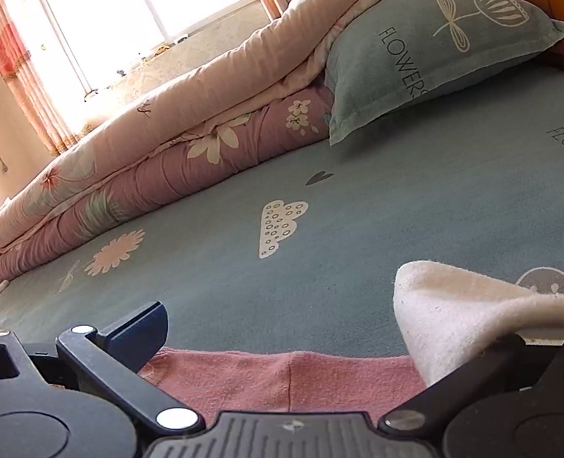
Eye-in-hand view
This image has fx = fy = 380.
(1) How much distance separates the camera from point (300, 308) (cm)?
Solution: roughly 35.6cm
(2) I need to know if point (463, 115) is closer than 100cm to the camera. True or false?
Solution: true
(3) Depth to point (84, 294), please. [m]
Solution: roughly 0.617m
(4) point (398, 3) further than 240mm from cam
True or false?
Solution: true
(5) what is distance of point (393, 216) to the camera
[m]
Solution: roughly 0.407m
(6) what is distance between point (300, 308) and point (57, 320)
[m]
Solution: roughly 0.476m
